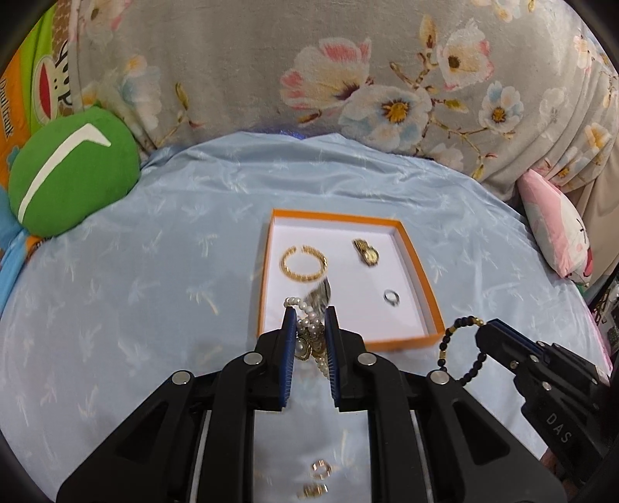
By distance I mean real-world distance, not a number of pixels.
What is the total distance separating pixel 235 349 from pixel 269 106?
0.47m

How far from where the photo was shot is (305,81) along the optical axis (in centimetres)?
39.5

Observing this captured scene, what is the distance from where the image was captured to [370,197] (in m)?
0.46

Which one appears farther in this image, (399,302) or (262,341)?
(399,302)

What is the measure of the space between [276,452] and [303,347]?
128 millimetres

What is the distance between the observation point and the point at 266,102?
0.43 meters

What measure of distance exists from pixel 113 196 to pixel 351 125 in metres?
0.55

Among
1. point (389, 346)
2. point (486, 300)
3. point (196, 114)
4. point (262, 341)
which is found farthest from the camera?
point (196, 114)

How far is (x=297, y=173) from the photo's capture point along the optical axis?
0.45 m

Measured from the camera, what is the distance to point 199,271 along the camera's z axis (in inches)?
11.28

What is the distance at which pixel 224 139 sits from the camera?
1.481ft

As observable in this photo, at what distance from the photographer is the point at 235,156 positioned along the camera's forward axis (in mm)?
453

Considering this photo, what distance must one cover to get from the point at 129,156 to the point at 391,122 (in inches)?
23.93

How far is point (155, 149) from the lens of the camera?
465 millimetres

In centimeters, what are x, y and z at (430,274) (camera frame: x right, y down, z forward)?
(18.7, 3.7, 33.6)

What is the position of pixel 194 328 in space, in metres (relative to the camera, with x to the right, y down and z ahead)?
(-0.126, 0.085, 0.230)

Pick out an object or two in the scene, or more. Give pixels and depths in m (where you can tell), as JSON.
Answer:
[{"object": "gold bangle", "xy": [304, 263]}, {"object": "pink cushion", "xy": [557, 240]}, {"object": "green cushion", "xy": [74, 174]}, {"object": "orange tray", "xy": [423, 285], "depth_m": 0.290}, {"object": "pearl bracelet", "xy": [310, 329]}, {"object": "silver ring", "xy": [392, 297]}]

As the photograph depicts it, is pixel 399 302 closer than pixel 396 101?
Yes
